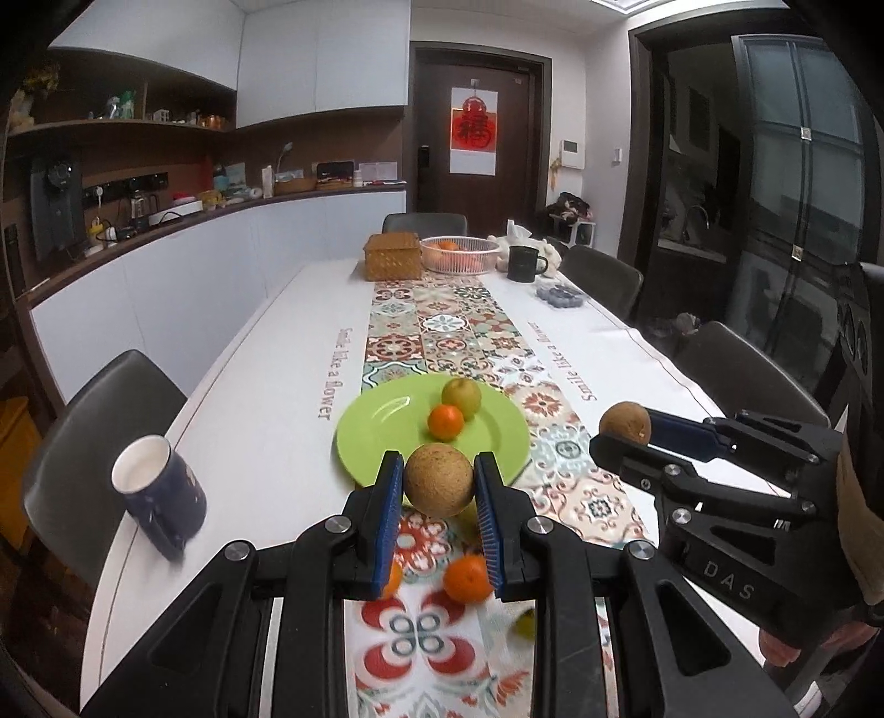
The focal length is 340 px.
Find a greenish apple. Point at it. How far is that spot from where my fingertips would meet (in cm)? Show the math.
Where the fingertips would meet: at (437, 464), depth ≈ 13.1 cm
Greenish apple: at (461, 395), depth ≈ 39.4 cm
Ahead = object depth - fingertip depth = 39.4 - 13.1 = 26.3 cm
Right of the fingertips ≈ 2.7 cm
Down from the fingertips ≈ -1.1 cm
Total distance = √(ahead² + right² + down²) = √(26.3² + 2.7² + (-1.1)²) = 26.5 cm
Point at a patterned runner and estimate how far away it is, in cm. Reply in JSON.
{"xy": [442, 331], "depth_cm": 64.1}
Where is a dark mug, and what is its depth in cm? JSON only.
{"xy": [161, 497], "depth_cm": 21.3}
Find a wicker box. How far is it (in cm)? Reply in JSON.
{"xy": [394, 254], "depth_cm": 87.6}
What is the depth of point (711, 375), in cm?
48.5
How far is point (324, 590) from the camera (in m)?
0.054
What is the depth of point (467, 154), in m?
2.004
